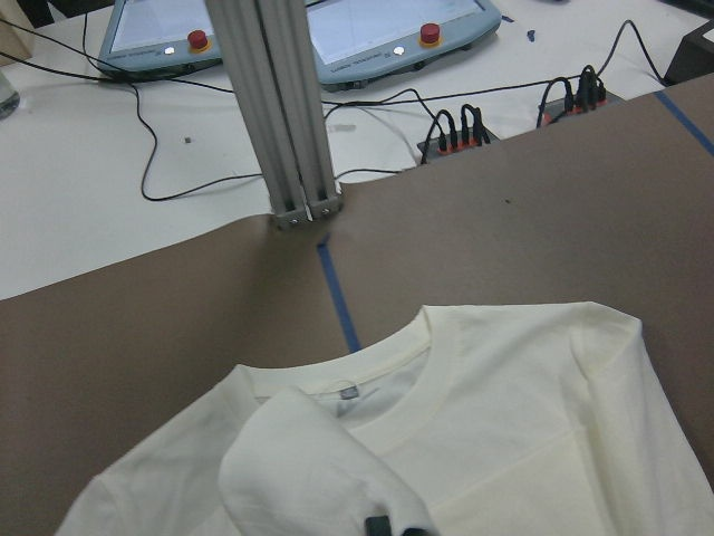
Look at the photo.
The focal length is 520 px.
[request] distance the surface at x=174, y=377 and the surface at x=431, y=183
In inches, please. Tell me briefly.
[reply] Straight line: 12.0 inches.
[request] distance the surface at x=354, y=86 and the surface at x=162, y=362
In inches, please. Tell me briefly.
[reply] Straight line: 19.3 inches.
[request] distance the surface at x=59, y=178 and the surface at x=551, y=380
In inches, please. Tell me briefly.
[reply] Straight line: 27.4 inches.
